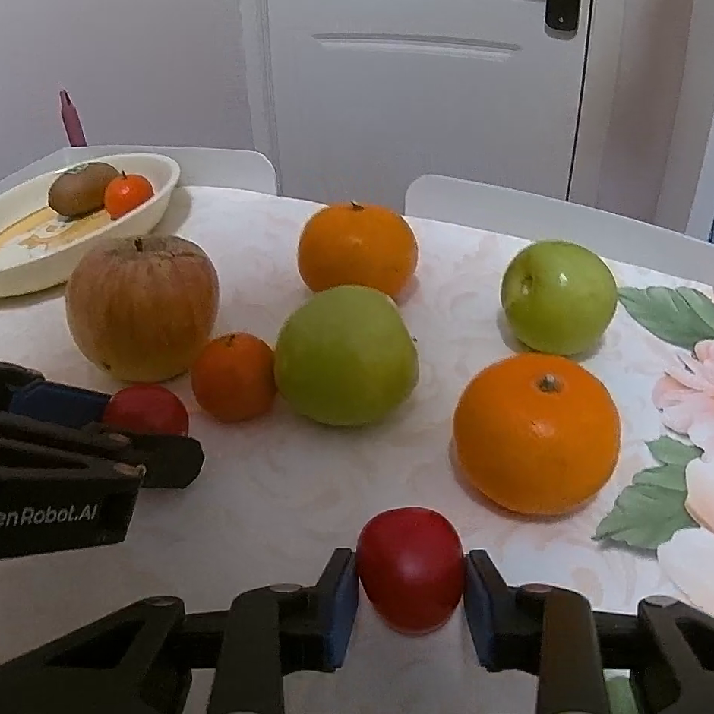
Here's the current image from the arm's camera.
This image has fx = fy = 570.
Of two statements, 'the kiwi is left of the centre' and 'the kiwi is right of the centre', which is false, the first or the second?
The second
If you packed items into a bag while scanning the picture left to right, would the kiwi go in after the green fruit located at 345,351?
No
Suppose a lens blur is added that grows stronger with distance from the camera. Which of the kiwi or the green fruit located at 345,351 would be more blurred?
The kiwi
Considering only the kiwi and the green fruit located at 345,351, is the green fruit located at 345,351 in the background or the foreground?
The foreground
